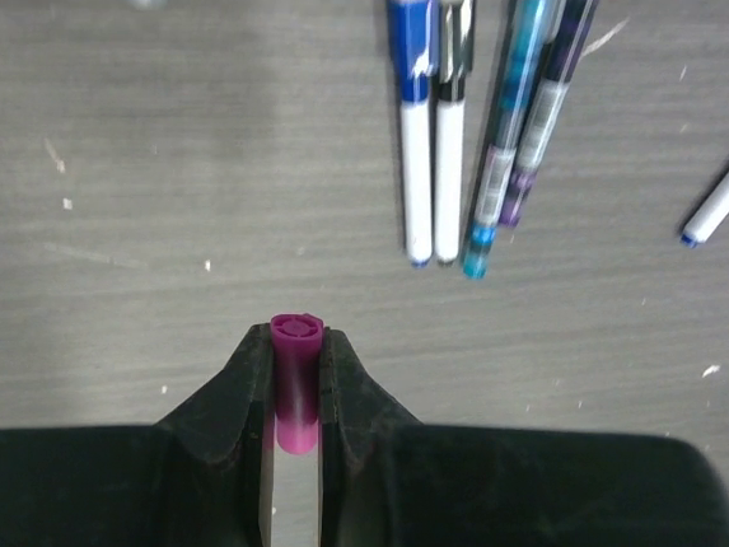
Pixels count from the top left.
- When you look at this photo, can you tell me which of the two, the purple pen cap at (x=295, y=402) or the spot at pixel (x=708, y=444), is positioned farther away from the camera that took it? Answer in a sentence.
- Out of the purple pen cap at (x=295, y=402) and the spot at pixel (x=708, y=444), the one further from the camera is the spot at pixel (x=708, y=444).
- Tell me how far it is between the purple pen cap at (x=295, y=402) and the spot at pixel (x=708, y=444). Roughly is fine. Answer in a sentence.
- The distance from the purple pen cap at (x=295, y=402) to the spot at pixel (x=708, y=444) is 40 centimeters.
- If I'm looking through this camera, how far away is the spot at pixel (x=265, y=40)? Roughly is fine. Answer in a sentence.
- Looking through the camera, the spot at pixel (x=265, y=40) is about 17 centimeters away.
